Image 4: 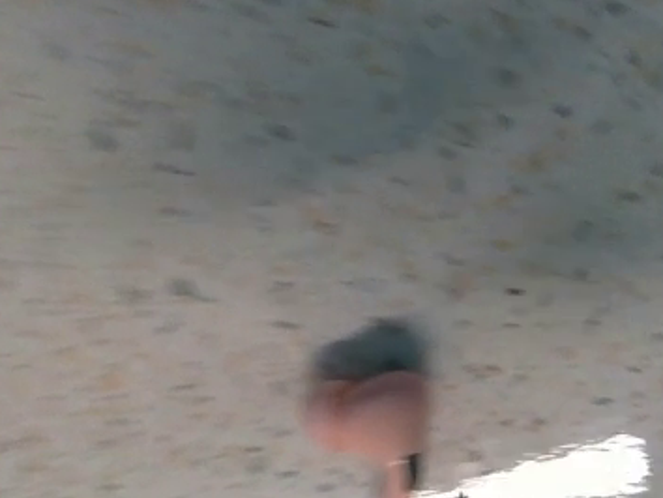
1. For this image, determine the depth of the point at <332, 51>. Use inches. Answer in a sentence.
The point at <332, 51> has a depth from the camera of 4.9 inches.
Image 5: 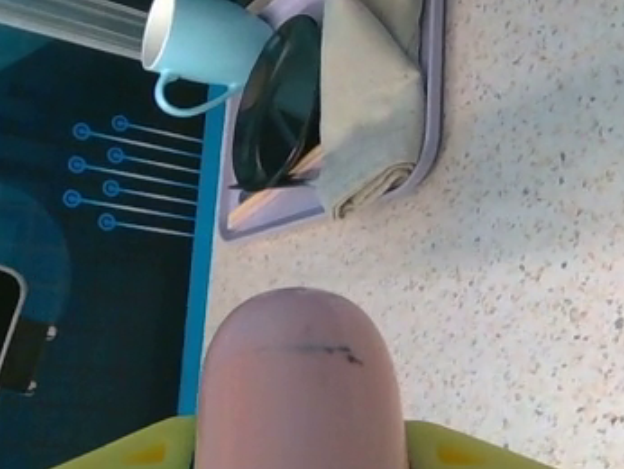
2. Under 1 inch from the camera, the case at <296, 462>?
no
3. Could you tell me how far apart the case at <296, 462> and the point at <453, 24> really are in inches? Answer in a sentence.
Taking depth into account, the case at <296, 462> and the point at <453, 24> are 15.9 inches apart.
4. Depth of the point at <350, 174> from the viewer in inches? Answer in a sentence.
The camera's distance to the point at <350, 174> comes out to 16.9 inches.
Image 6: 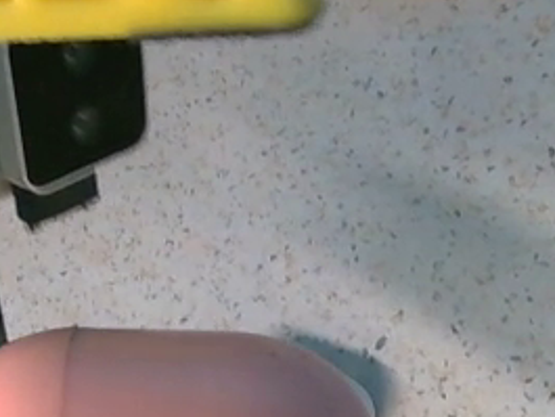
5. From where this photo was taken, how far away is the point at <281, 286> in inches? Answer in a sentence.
The depth of the point at <281, 286> is 13.2 inches.
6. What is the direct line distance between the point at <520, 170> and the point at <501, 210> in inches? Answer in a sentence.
The actual distance between the point at <520, 170> and the point at <501, 210> is close to 0.6 inches.
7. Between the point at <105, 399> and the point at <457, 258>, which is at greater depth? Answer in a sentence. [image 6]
Ranking the point at <105, 399> and the point at <457, 258> by depth, the farther comes out as the point at <457, 258>.
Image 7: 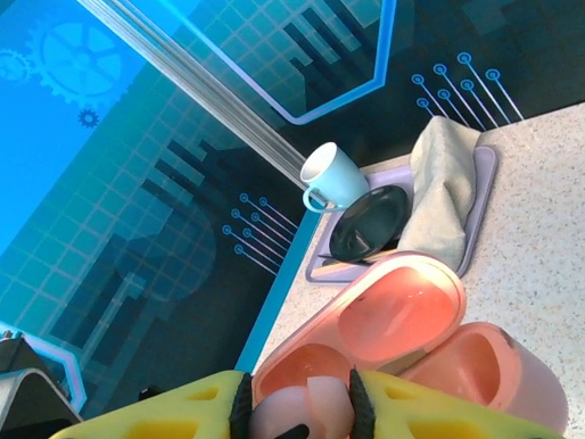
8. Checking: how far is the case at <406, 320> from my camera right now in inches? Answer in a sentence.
In this image, the depth of the case at <406, 320> is roughly 3.9 inches.
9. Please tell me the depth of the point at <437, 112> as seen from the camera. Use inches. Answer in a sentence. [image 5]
The camera is separated from the point at <437, 112> by 16.3 inches.
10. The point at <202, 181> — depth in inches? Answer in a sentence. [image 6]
The z-distance from the camera to the point at <202, 181> is 15.2 inches.
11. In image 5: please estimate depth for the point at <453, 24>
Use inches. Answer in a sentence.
The point at <453, 24> appears at a camera distance of 16.8 inches.
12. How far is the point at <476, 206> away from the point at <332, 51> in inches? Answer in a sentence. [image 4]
Measured point to point, the point at <476, 206> and the point at <332, 51> are 1.4 inches apart.
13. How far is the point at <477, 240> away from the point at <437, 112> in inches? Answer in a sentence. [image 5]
The segment joining the point at <477, 240> and the point at <437, 112> has a length of 3.3 inches.
